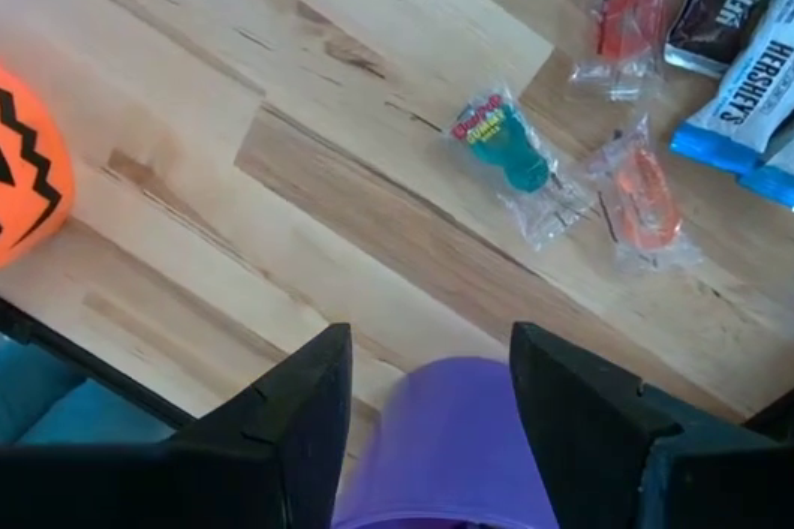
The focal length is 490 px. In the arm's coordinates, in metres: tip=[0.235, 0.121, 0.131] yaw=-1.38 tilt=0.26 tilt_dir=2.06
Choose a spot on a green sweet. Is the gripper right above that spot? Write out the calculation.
Green sweet: at (513, 155)
Spot straight below the gripper: (487, 177)
Gap right in the image ≈ 0.011 m
Gap up in the image ≈ 0.013 m
Image right, in the arm's axes = (cos(yaw), sin(yaw)) = (cos(-1.38), sin(-1.38)) = (0.190, -0.982)
Image up, in the arm's axes = (-sin(yaw), cos(yaw)) = (0.982, 0.190)
Move = gap right × image right + gap up × image up = 0.011 × (0.190, -0.982) + 0.013 × (0.982, 0.190) = (0.015, -0.008) m
Goal = tip + move = (0.235, 0.121) + (0.015, -0.008) = (0.250, 0.113) m
Distance to move = √(0.015² + (-0.008)²) = 0.017 m
Lined up (within 0.02 m)? 0.017 < 0.02, so yes
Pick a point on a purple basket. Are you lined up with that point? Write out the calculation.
Purple basket: at (451, 438)
Spot straight below the gripper: (487, 177)
Gap right in the image ≈ -0.003 m
Gap up in the image ≈ -0.098 m
Image right, in the arm's axes = (cos(yaw), sin(yaw)) = (cos(-1.38), sin(-1.38)) = (0.190, -0.982)
Image up, in the arm's axes = (-sin(yaw), cos(yaw)) = (0.982, 0.190)
Move = gap right × image right + gap up × image up = -0.003 × (0.190, -0.982) + (-0.098) × (0.982, 0.190) = (-0.097, -0.016) m
Goal = tip + move = (0.235, 0.121) + (-0.097, -0.016) = (0.138, 0.105) m
Distance to move = √((-0.097)² + (-0.016)²) = 0.098 m
Lined up (within 0.02 m)? 0.098 ≥ 0.02, so no
